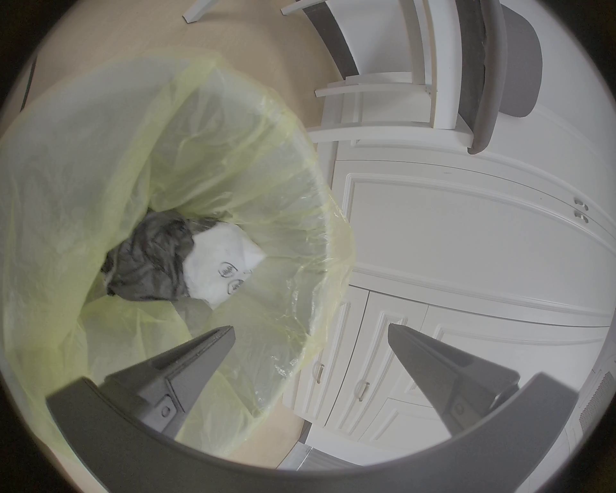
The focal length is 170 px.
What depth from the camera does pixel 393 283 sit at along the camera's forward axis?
17.69 inches

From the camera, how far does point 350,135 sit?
0.257 m

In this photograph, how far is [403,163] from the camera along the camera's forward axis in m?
0.419

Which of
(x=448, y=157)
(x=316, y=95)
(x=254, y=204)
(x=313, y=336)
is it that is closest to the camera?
(x=254, y=204)

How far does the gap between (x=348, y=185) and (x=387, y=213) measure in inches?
5.96

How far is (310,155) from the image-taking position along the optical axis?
95 mm

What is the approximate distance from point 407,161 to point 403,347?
517mm

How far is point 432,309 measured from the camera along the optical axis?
394mm

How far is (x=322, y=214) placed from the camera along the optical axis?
0.132 meters

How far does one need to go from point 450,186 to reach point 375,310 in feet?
1.392

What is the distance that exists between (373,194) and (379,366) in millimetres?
560

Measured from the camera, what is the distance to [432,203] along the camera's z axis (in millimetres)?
390

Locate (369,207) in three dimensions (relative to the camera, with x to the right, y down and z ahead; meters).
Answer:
(0.185, -0.117, 0.477)

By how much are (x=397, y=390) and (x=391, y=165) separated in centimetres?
75.1

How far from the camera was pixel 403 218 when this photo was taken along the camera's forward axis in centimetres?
43.3

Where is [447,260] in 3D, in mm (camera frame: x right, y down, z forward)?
(384, 38, 376)

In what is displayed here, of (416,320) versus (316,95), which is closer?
(416,320)

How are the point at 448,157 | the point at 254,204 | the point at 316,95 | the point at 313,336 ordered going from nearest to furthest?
the point at 254,204 < the point at 313,336 < the point at 448,157 < the point at 316,95

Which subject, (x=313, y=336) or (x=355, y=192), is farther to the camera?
(x=355, y=192)

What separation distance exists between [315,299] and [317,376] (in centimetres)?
62.0

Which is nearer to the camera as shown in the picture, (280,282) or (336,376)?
(280,282)

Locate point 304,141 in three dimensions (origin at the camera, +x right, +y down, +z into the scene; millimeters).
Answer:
(-2, -60, 86)

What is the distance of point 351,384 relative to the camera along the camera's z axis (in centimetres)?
50.3
